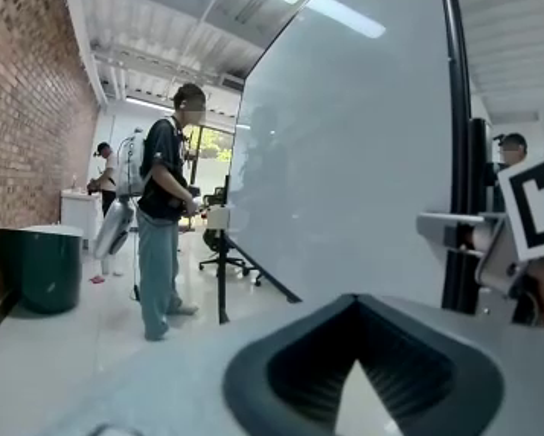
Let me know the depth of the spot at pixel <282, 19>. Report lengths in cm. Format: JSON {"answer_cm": 165.3}
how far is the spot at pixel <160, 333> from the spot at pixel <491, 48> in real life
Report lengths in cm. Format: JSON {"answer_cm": 345.9}
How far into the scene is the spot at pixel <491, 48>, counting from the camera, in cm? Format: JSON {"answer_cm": 111.3}
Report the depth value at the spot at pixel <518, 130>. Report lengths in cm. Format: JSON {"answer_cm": 193.1}
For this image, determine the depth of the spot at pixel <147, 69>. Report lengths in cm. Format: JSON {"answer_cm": 259.1}
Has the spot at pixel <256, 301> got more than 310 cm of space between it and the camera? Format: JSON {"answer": false}
